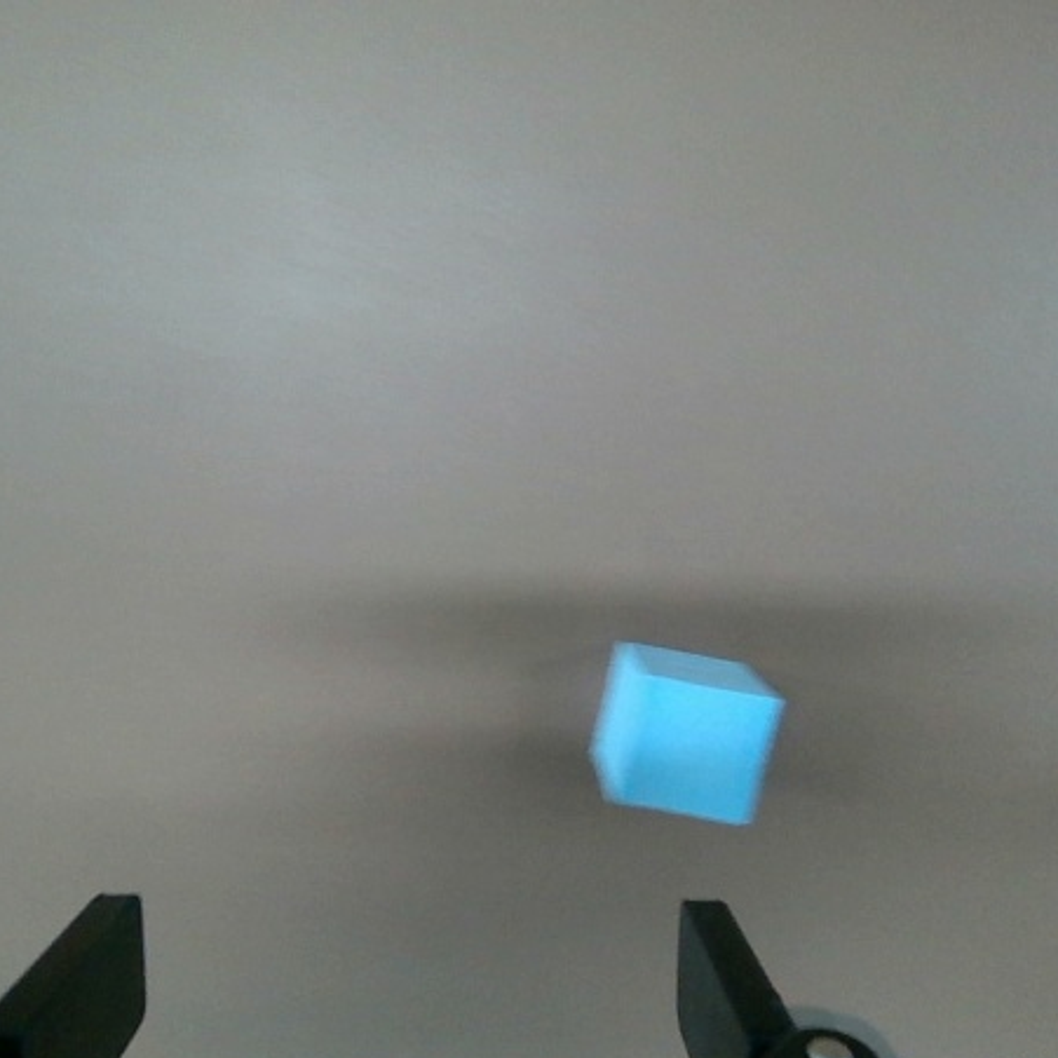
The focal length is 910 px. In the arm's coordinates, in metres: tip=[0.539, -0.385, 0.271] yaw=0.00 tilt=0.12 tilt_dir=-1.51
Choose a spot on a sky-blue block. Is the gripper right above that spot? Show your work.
Sky-blue block: at (686, 728)
Going straight down, the gripper lands at: (445, 579)
Offset right in the image ≈ 0.103 m
Offset up in the image ≈ -0.053 m
Image right, in the arm's axes = (cos(yaw), sin(yaw)) = (cos(0.00), sin(0.00)) = (1.000, 0.000)
Image up, in the arm's axes = (-sin(yaw), cos(yaw)) = (0.000, 1.000)
Move = offset right × image right + offset up × image up = 0.103 × (1.000, 0.000) + (-0.053) × (0.000, 1.000) = (0.103, -0.053) m
Goal = tip + move = (0.539, -0.385) + (0.103, -0.053) = (0.642, -0.438) m
Distance to move = √(0.103² + (-0.053)²) = 0.116 m
Lined up (within 0.02 m)? 0.116 ≥ 0.02, so no
